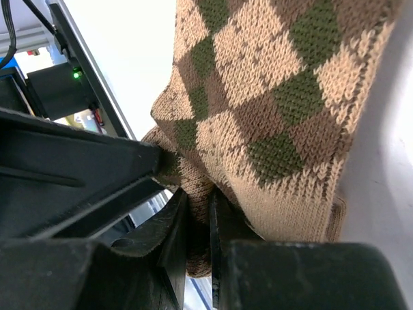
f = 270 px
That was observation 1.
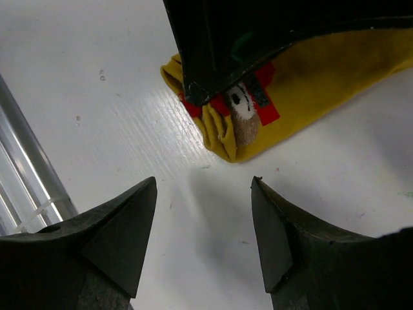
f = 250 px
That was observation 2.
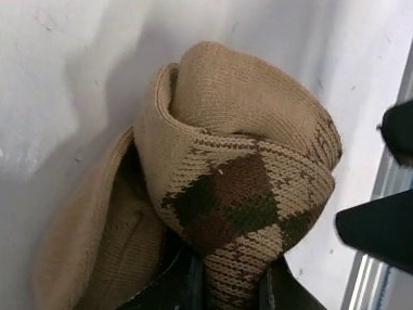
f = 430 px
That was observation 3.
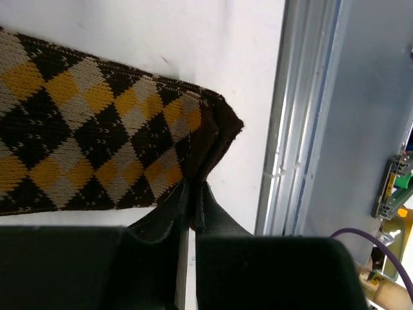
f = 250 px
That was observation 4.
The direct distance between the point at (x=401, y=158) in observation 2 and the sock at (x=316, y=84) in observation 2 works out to 2.7 inches.
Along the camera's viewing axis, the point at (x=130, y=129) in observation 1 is 12.0 inches out.
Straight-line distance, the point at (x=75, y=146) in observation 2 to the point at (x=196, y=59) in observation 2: 5.2 inches.
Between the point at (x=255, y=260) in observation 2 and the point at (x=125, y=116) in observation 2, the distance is 5.6 inches.
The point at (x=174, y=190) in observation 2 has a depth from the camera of 7.4 inches.
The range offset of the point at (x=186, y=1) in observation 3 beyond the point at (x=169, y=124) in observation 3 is 1.4 inches.
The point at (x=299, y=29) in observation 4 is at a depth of 8.6 inches.
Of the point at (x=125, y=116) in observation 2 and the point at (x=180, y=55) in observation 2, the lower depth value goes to the point at (x=180, y=55) in observation 2.
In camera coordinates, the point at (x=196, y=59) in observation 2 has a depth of 5.4 inches.
